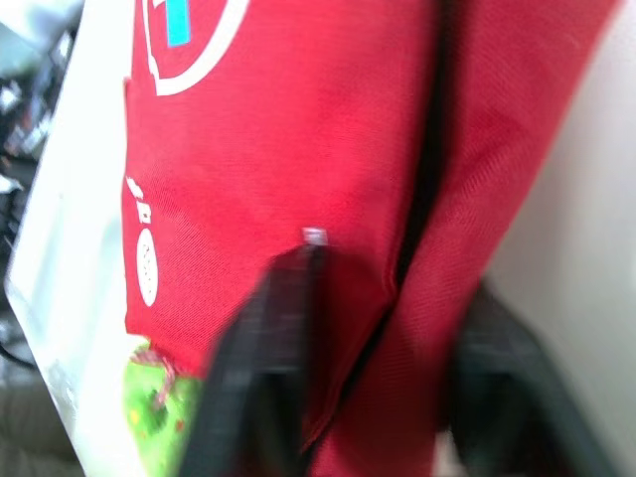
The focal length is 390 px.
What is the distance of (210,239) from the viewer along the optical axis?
12.6 centimetres

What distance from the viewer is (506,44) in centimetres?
5.9

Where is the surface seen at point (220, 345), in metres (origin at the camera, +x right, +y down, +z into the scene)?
(-0.017, 0.018, 0.063)

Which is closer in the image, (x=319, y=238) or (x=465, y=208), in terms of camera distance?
(x=465, y=208)

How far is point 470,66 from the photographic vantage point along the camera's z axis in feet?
0.203

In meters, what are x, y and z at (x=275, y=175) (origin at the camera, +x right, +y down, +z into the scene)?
(-0.012, -0.015, 0.100)

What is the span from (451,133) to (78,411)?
351mm

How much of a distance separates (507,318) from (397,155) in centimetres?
3.3

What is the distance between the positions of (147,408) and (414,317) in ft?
0.587

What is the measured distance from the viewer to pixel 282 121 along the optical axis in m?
0.095

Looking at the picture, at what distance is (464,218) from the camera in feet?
0.203

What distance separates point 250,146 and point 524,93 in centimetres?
6.8

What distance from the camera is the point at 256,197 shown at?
10.7 centimetres

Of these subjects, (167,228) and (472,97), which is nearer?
(472,97)

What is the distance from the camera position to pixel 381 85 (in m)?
0.071

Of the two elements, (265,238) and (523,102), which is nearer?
(523,102)

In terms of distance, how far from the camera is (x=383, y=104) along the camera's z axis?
71 millimetres

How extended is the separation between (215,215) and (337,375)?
0.226ft

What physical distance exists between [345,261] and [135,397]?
0.566ft

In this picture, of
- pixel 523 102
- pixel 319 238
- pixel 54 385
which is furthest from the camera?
pixel 54 385

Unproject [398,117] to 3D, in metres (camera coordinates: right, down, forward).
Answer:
(0.014, -0.021, 0.070)

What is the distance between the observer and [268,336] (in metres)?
0.062

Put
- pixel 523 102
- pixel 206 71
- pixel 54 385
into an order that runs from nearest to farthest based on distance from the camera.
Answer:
pixel 523 102 < pixel 206 71 < pixel 54 385
